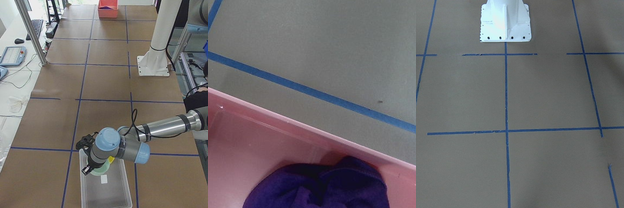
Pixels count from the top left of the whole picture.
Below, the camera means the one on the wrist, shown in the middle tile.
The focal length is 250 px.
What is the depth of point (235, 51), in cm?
34.5
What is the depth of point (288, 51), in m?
0.35
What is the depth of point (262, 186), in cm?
29.7
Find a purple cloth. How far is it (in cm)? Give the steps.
Location: (321, 189)
Edge pixels: (257, 185), (385, 185)
Size in the image = 385 − 257 = 128 px
True size ≈ 15.8 cm
Depth = focal length × true size / size in the image = 250 × 15.8 / 128 = 30.9 cm
